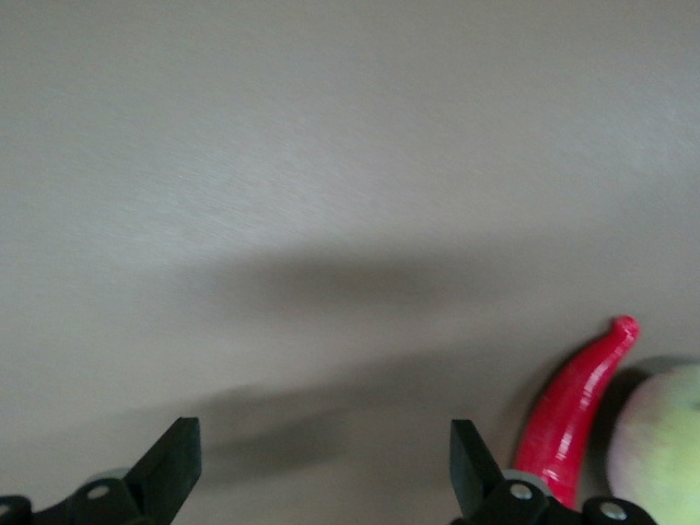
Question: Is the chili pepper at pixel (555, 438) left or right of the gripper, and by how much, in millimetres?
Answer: 95 to the right

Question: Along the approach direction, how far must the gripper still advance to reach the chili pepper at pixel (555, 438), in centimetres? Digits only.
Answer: 1.2

